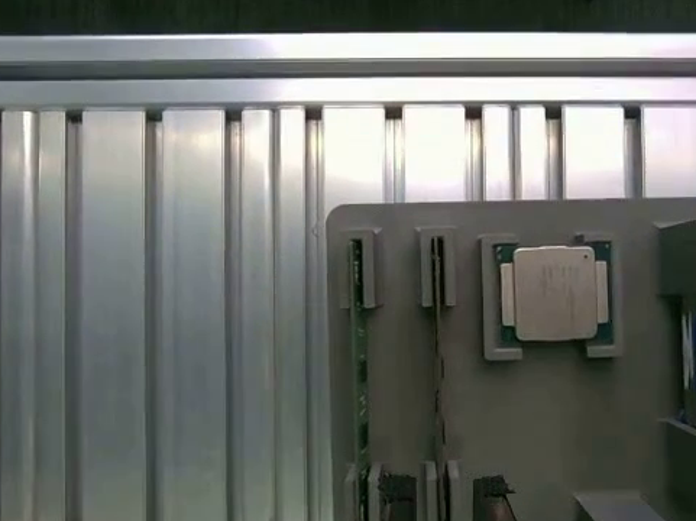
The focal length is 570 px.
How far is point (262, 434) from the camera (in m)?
0.277
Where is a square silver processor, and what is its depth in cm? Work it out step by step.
Pixel: (554, 277)
Endpoints: (554, 246), (556, 340)
Size in the image = √((556 − 554)² + (340 − 246)²) = 94 px
Physical size ≈ 4.3 cm
Distance = focal length × physical size / size in the image = 570 × 4.3 / 94 = 26.1 cm
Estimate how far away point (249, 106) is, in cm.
28.3
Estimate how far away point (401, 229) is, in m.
0.275
